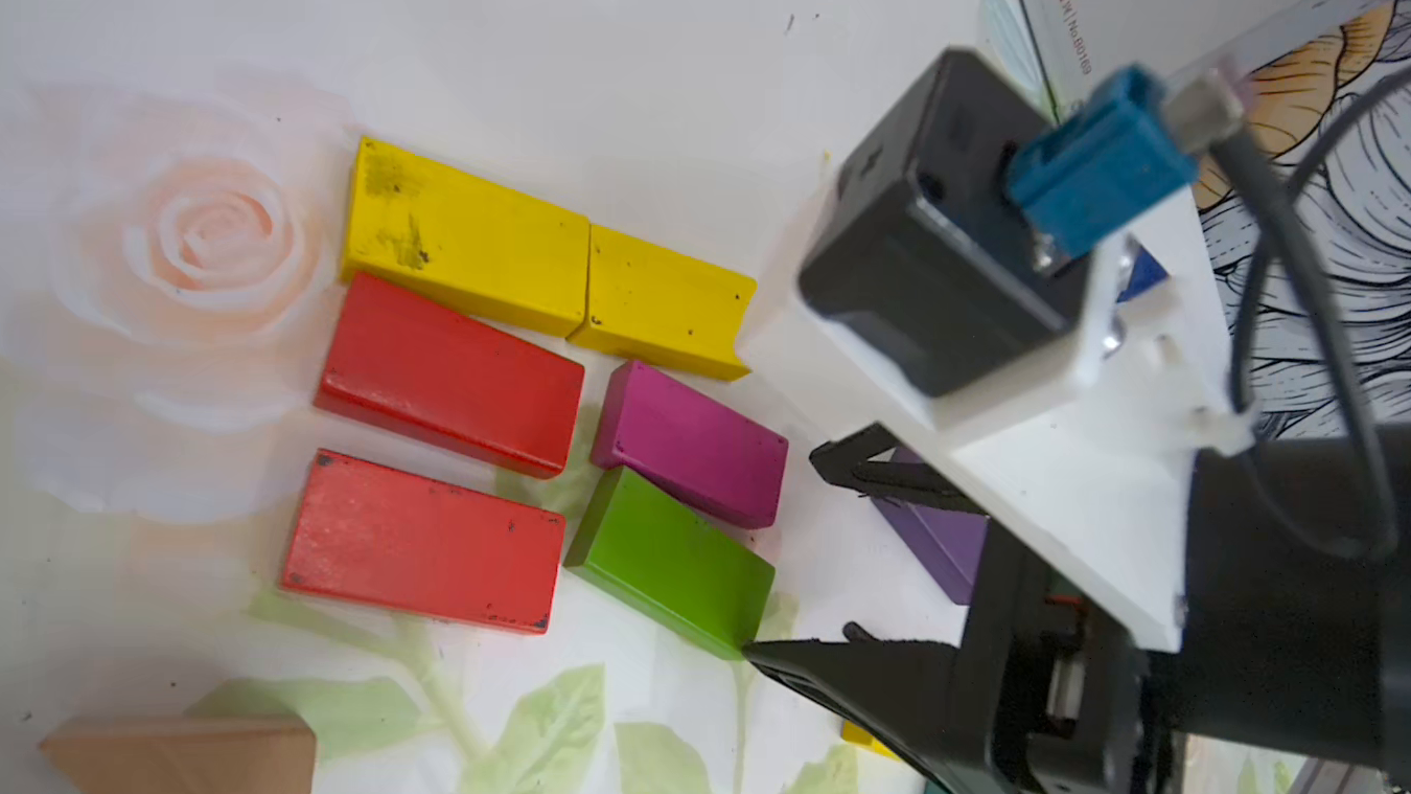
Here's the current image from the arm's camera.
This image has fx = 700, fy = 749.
**Question:** Between the rectangle at pixel (406, 544) and the tan triangle, which is nearer the lens?
**Answer:** the tan triangle

**Question:** What would a ruler say the purple brick at pixel (706, 452) is, lengthwise (millimetres)?
**Answer:** 61 mm

**Question:** Find the depth of the purple brick at pixel (706, 452). Use millimetres.
**Answer:** 212 mm

